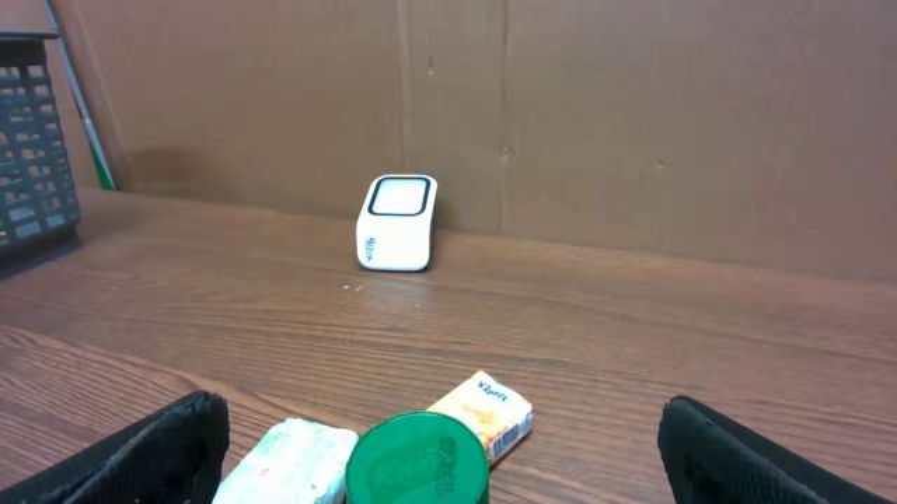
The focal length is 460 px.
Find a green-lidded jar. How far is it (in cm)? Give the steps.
Position in the image: (418, 464)
Opposite edges: (351, 457), (485, 457)
Size in the image = 485 - 351 = 134 px
True size ≈ 6.2 cm
Depth = focal length × true size / size in the image = 460 × 6.2 / 134 = 21.3 cm
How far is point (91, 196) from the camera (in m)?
0.880
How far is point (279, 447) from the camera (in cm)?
29.0
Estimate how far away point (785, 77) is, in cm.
46.2
